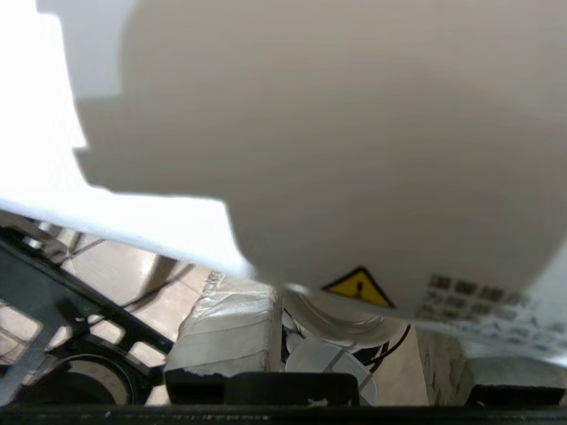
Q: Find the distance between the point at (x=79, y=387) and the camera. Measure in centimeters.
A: 33.3
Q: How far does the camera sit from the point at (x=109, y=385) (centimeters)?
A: 34.3
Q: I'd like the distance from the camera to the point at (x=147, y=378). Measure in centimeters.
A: 36.7
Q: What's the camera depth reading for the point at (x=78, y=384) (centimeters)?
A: 33.6
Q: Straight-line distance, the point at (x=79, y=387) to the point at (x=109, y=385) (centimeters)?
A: 2.3
